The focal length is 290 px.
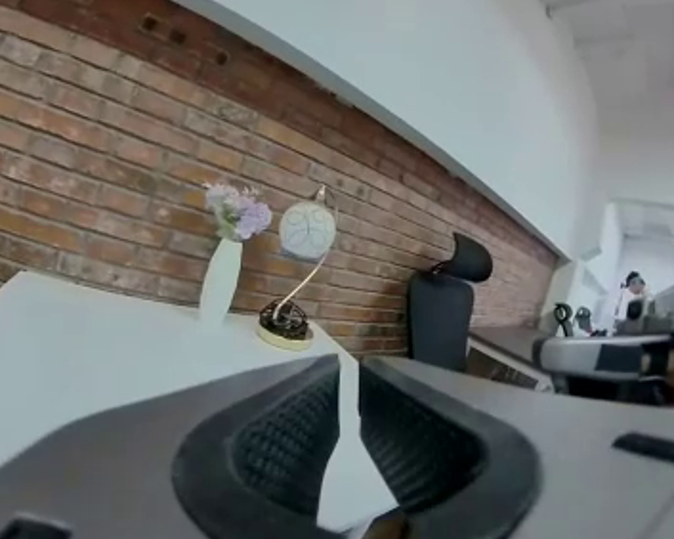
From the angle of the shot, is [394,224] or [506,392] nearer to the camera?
[506,392]

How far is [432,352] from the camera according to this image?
1.10 m

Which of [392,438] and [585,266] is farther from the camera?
[585,266]

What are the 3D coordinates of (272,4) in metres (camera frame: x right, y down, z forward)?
(-0.158, -0.578, 0.471)

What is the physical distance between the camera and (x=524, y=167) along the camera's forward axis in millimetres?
1288

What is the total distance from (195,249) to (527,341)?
1.93 meters

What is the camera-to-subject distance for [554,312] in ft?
7.30

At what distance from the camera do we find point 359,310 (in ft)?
3.55

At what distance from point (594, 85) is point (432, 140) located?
2789 millimetres

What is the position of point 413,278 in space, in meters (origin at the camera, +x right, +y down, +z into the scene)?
(0.279, 0.036, 1.045)

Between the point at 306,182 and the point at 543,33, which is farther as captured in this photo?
the point at 543,33

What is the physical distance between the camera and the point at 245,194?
62.9cm

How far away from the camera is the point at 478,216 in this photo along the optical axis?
136.6 centimetres

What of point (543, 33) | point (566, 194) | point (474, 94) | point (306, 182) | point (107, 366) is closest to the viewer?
point (107, 366)

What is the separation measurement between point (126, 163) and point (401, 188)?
2.858 feet

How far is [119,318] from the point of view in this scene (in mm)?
550

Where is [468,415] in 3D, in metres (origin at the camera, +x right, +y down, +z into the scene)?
(0.034, 0.041, 0.072)

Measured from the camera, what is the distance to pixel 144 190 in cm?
59.6

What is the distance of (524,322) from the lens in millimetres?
2211

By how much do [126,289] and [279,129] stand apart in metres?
0.57

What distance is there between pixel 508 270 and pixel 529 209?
0.47 m

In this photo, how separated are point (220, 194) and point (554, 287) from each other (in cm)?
301.2

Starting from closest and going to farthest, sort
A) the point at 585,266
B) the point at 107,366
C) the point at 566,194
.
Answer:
the point at 107,366, the point at 566,194, the point at 585,266
